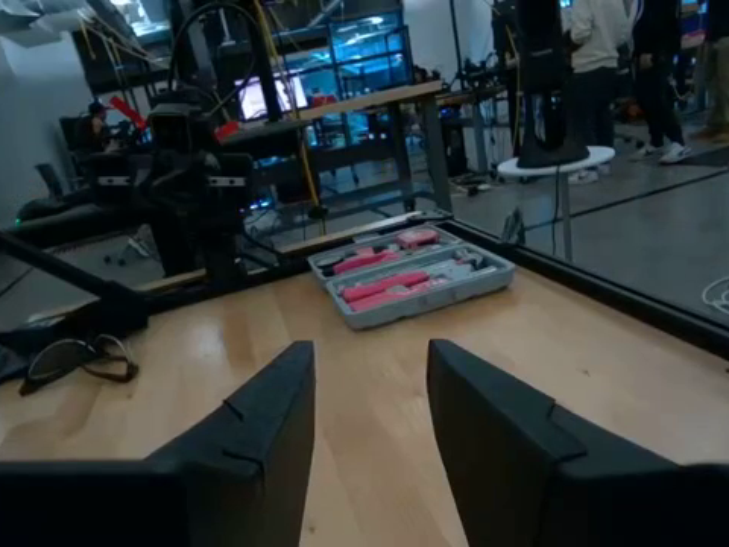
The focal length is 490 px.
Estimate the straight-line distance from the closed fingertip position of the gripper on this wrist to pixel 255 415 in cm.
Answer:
4.4

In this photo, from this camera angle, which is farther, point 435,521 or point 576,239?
point 576,239

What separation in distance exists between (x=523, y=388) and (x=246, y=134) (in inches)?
44.70

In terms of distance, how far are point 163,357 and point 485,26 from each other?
501.9 cm

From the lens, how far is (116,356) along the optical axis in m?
0.584

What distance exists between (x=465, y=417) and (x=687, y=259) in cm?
271.9

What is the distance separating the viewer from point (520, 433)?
66 millimetres

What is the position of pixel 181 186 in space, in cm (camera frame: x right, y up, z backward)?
(-21.0, 10.0, -55.0)

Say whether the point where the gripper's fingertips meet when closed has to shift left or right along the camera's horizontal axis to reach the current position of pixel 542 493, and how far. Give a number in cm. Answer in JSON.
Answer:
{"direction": "right", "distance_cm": 2.0}

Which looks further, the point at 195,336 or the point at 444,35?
the point at 444,35

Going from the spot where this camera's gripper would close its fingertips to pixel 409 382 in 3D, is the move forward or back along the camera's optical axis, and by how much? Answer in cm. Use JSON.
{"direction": "forward", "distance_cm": 32.6}

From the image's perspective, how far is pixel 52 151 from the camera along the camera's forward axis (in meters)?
4.451

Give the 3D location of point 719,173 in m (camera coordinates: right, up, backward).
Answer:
(2.354, 0.663, -3.470)

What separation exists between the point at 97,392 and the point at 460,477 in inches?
21.17

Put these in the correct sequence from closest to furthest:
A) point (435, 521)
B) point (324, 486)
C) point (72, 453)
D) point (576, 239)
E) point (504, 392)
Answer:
point (504, 392)
point (435, 521)
point (324, 486)
point (72, 453)
point (576, 239)

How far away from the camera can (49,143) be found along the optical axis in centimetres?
443.2

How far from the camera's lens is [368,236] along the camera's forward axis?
2.712ft

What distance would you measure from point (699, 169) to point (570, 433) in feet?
14.299

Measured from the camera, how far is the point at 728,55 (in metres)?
4.138

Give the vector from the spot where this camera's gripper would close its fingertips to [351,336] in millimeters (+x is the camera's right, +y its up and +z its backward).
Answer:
(-17, -49, -426)

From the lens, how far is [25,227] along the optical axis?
1.017 m

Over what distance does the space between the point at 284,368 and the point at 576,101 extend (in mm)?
1999

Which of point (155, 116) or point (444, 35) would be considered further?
point (444, 35)

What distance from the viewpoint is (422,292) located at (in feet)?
1.810

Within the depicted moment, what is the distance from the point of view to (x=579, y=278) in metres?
0.540

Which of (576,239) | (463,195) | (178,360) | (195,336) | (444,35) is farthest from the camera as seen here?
(444,35)

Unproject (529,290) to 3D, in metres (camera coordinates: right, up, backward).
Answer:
(0.181, -0.019, -0.562)
